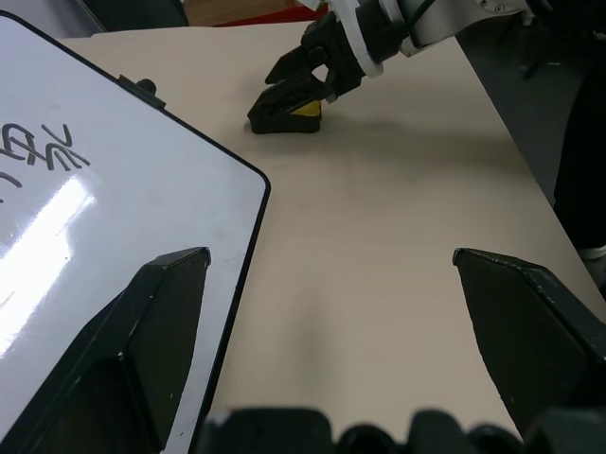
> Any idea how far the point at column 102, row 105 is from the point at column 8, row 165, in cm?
7.4 cm
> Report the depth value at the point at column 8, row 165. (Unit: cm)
17.4 cm
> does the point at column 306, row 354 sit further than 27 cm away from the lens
No
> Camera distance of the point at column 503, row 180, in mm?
300 mm
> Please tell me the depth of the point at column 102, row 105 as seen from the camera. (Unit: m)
0.230 m
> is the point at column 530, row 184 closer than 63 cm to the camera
Yes
